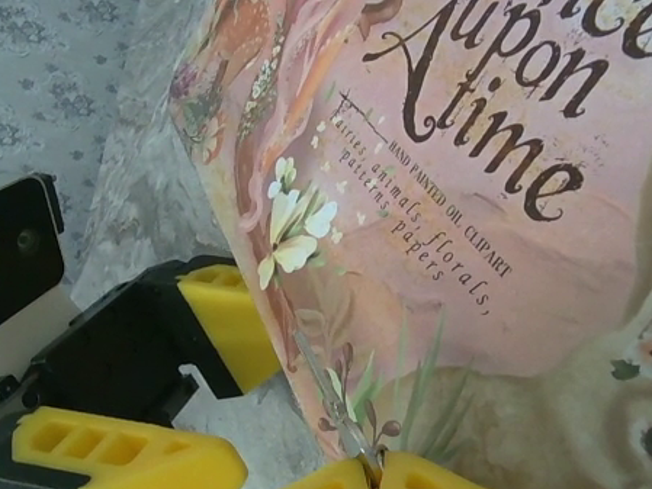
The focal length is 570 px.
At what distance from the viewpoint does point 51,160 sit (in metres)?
0.643

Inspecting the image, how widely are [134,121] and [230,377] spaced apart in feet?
1.355

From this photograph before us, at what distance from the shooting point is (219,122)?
19.5 centimetres

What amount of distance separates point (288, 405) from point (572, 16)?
0.727ft

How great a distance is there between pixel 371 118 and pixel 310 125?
2.5 cm

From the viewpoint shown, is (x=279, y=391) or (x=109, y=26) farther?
(x=109, y=26)

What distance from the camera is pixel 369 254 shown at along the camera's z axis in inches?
4.73

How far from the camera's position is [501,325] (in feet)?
0.291

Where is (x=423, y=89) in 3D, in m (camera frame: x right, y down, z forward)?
(0.020, -0.032, 0.118)

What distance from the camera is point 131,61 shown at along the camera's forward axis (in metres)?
0.606

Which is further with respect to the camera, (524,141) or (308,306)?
(308,306)

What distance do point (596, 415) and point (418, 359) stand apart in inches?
1.34

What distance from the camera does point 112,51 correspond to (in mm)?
679

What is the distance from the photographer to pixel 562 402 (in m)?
0.077

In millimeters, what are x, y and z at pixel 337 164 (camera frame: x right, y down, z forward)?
(3, -19, 137)

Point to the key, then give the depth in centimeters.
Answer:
[333, 396], 11.9 centimeters

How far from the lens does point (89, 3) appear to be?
66.4 cm
